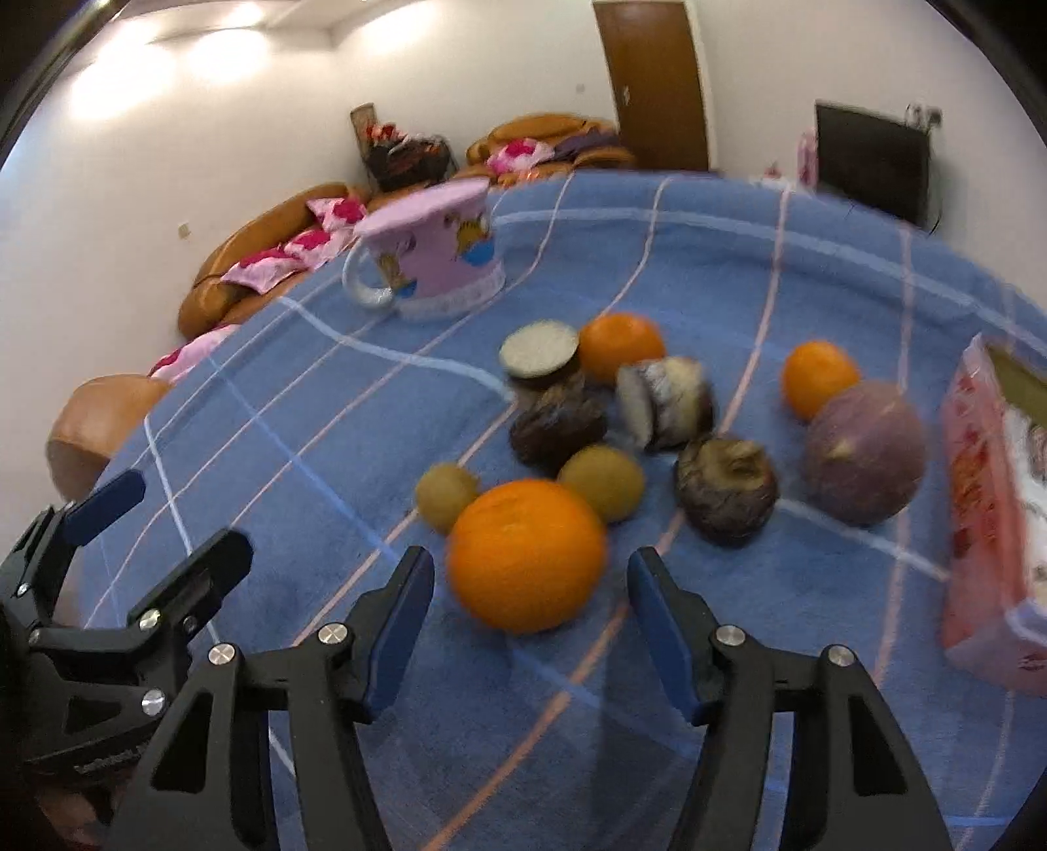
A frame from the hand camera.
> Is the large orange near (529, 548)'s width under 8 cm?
yes
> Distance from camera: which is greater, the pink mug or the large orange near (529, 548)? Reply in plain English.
The farther one is the pink mug.
